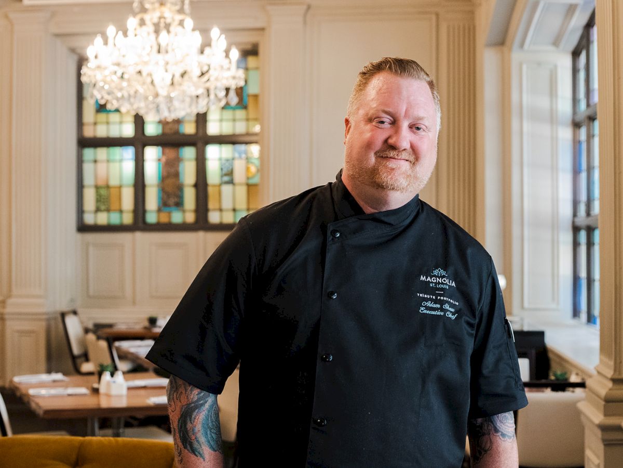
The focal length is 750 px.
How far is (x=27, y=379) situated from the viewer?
17.6ft

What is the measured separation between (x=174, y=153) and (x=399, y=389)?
7.45 metres

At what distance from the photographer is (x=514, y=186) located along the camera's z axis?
643cm

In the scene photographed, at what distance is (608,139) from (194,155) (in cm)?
628

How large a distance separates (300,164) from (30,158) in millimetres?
2979

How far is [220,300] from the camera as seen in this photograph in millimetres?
1528

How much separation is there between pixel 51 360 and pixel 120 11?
12.7ft

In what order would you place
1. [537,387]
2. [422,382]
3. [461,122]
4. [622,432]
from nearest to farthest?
1. [422,382]
2. [622,432]
3. [537,387]
4. [461,122]

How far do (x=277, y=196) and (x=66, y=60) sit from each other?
2930 millimetres

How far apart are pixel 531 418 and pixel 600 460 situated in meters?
0.88

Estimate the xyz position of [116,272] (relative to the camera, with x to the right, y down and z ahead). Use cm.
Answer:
(-225, 44, 860)

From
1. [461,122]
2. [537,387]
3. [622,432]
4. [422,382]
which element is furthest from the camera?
[461,122]

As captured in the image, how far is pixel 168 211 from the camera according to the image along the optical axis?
8.60m

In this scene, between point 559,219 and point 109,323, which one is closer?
point 559,219

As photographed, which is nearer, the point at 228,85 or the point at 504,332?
the point at 504,332

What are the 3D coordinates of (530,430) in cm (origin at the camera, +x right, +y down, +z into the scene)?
(114, 102, 387)

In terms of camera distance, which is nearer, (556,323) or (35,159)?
(556,323)

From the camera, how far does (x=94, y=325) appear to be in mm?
8367

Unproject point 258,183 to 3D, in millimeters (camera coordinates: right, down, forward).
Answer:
(-604, -569, 8469)

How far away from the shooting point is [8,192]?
323 inches

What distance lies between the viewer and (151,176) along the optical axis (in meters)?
8.65

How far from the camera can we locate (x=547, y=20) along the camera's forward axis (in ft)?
18.8

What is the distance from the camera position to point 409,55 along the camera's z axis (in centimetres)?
775
